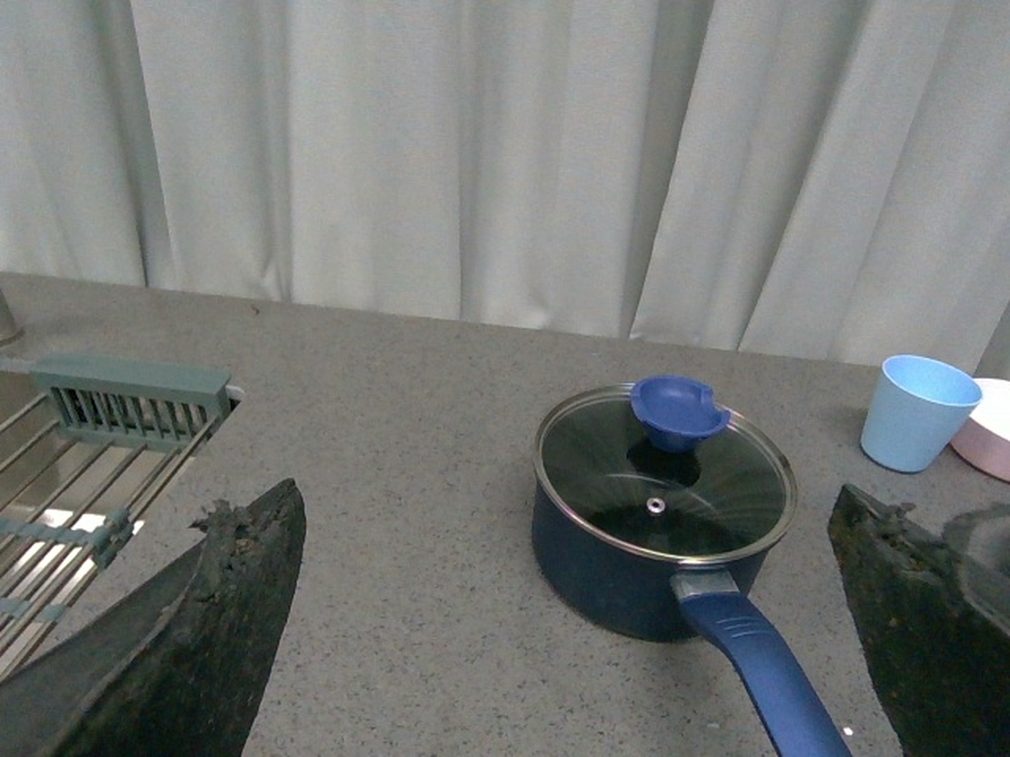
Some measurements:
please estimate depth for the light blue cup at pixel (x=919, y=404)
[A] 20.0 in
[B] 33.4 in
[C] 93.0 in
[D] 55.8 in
A
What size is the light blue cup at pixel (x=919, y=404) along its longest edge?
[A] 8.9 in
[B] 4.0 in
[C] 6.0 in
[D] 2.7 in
B
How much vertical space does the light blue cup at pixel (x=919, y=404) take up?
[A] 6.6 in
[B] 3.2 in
B
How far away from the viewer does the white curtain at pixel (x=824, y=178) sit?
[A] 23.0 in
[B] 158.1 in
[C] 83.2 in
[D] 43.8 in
A
